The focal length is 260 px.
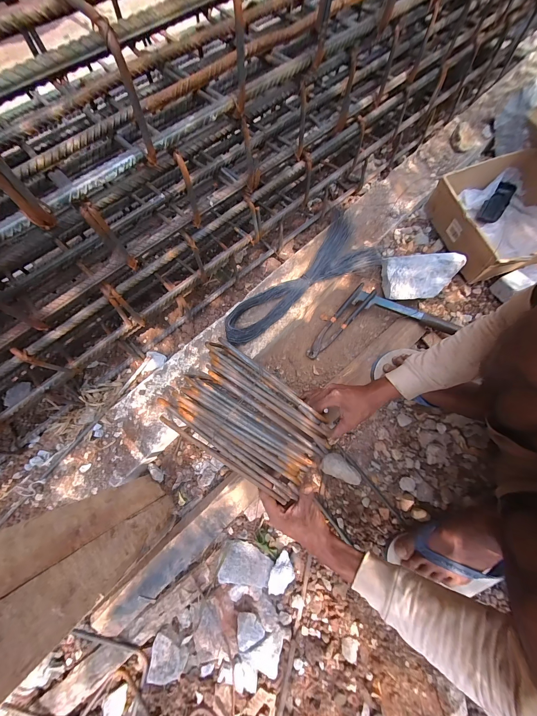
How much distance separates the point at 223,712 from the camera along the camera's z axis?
0.416 metres

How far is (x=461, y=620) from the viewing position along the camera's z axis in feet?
1.032

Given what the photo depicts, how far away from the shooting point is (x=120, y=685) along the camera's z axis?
43.1 centimetres

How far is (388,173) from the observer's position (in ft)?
2.392

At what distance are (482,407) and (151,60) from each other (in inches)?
28.49

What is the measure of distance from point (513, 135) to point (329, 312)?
0.804 metres

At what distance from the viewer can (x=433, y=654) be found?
31.0 cm

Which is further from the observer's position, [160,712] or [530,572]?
[160,712]

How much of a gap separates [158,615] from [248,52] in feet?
2.836

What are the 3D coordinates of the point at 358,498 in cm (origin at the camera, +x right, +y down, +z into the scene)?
(18.6, 29.0, 53.0)

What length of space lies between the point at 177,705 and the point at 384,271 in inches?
36.99

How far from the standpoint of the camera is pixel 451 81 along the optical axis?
2.282ft

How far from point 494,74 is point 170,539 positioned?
171.2cm

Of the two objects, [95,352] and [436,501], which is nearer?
[95,352]

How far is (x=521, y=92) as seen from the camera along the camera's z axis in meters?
0.751

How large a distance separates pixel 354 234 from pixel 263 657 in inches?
34.53

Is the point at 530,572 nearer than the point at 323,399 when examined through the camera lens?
Yes

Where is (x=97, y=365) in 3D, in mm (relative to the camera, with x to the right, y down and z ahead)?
(-377, 17, 564)

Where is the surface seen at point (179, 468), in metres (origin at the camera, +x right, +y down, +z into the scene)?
(-0.192, 0.238, 0.551)

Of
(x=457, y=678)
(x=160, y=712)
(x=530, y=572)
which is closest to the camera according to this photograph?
(x=530, y=572)

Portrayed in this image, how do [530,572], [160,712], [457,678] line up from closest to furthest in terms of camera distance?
[530,572] < [457,678] < [160,712]

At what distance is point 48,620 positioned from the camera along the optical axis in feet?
0.719

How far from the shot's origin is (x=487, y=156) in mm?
814
